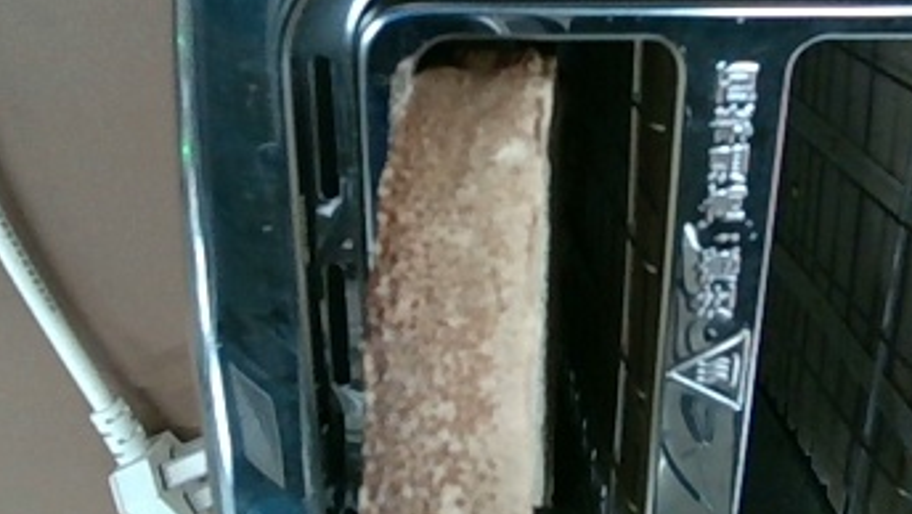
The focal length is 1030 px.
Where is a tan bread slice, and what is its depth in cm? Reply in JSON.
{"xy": [454, 348], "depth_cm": 11.3}
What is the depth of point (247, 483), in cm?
15.6
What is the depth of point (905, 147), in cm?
17.6
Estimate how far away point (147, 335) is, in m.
0.342
